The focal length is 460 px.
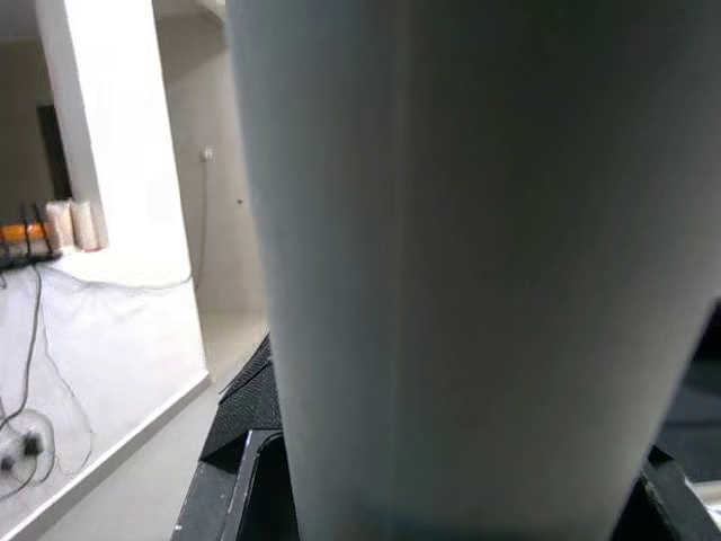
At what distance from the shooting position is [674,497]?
61mm

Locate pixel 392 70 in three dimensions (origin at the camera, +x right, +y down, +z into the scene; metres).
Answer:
(0.003, -0.016, 0.038)

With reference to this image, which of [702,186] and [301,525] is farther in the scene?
[301,525]

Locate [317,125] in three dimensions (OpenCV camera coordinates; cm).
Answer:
(-0.4, -1.3, 4.2)

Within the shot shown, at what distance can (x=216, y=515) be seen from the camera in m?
0.058

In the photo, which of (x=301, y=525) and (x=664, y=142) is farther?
(x=301, y=525)

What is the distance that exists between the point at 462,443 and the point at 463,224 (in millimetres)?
26

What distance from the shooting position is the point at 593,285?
1.68 inches

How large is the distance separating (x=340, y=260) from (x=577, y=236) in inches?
0.87

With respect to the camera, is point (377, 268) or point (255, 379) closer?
point (377, 268)

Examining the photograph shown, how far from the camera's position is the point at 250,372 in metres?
0.079

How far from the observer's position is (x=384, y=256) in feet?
0.144

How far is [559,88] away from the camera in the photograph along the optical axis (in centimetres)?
3.6

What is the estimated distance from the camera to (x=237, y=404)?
7.2 centimetres

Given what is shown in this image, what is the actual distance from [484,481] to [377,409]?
16mm

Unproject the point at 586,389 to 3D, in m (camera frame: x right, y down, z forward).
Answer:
(0.024, 0.013, 0.048)

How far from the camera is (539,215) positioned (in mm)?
40

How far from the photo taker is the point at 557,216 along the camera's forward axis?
0.130ft

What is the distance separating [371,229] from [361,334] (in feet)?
0.039
